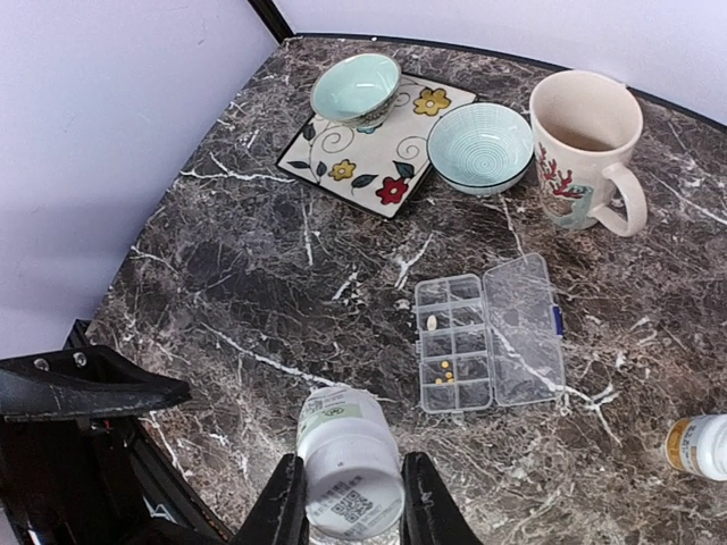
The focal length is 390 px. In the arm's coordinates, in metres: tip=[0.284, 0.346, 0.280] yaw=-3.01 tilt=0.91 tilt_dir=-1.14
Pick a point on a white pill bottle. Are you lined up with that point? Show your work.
White pill bottle: pixel (344, 454)
Going straight down, the gripper lands at: (354, 470)
Error right in the picture ≈ 0.002 m
Error up in the picture ≈ 0.005 m
Picture right, in the arm's axes = (cos(yaw), sin(yaw)) = (cos(-3.01), sin(-3.01)) = (-0.991, -0.131)
Picture up, in the arm's axes = (-sin(yaw), cos(yaw)) = (0.131, -0.991)
Move = error right × picture right + error up × picture up = 0.002 × (-0.991, -0.131) + 0.005 × (0.131, -0.991) = (-0.001, -0.005) m
New position = tip + move = (0.284, 0.346) + (-0.001, -0.005) = (0.283, 0.341) m
Length of the move = √((-0.001)² + (-0.005)²) = 0.005 m
Lined up (within 0.02 m)? 0.005 < 0.02, so yes
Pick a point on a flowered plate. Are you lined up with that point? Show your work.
Flowered plate: pixel (341, 153)
Going straight down, the gripper lands at: (354, 470)
Error right in the picture ≈ -0.114 m
Error up in the picture ≈ 0.348 m
Picture right, in the arm's axes = (cos(yaw), sin(yaw)) = (cos(-3.01), sin(-3.01)) = (-0.991, -0.131)
Picture up, in the arm's axes = (-sin(yaw), cos(yaw)) = (0.131, -0.991)
Move = error right × picture right + error up × picture up = -0.114 × (-0.991, -0.131) + 0.348 × (0.131, -0.991) = (0.159, -0.330) m
New position = tip + move = (0.284, 0.346) + (0.159, -0.330) = (0.443, 0.016) m
Length of the move = √(0.159² + (-0.330)²) = 0.366 m
Lined up (within 0.02 m)? 0.366 ≥ 0.02, so no
